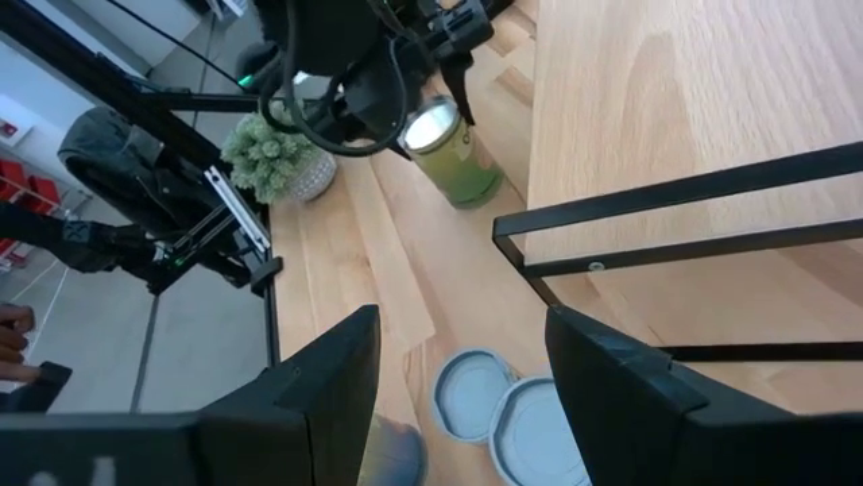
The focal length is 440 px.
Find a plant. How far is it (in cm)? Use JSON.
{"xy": [267, 154], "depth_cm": 56.8}
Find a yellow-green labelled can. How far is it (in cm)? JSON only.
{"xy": [438, 141], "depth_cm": 39.8}
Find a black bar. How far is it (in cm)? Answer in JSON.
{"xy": [846, 230], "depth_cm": 15.7}
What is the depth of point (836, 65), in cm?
18.6
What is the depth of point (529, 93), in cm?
51.6
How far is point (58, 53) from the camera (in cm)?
51.7
